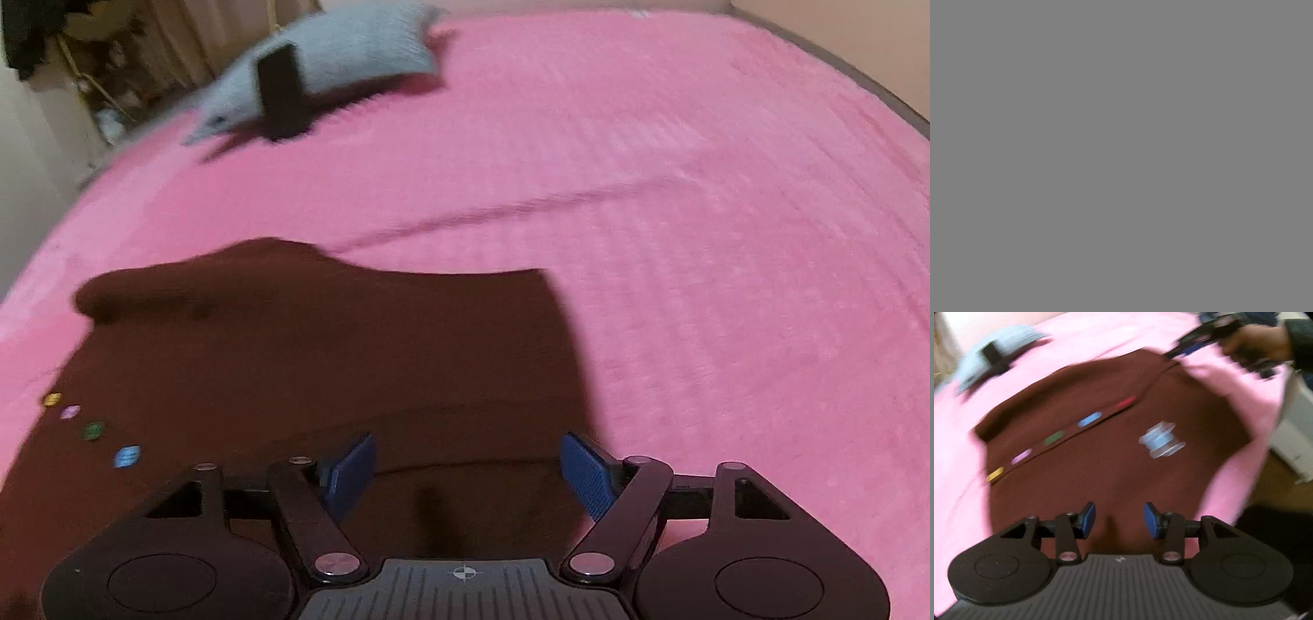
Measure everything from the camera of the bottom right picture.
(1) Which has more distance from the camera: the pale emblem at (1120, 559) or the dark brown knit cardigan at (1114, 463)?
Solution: The dark brown knit cardigan is further away.
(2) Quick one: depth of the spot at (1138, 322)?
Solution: Depth: 60.2 cm.
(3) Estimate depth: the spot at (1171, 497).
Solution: About 21.9 cm from the camera.
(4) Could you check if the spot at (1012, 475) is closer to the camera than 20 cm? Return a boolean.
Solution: False
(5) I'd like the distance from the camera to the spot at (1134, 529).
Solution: Its depth is about 20.5 cm.
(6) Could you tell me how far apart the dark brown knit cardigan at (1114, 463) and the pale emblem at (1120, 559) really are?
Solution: Best guess: 19.5 cm.
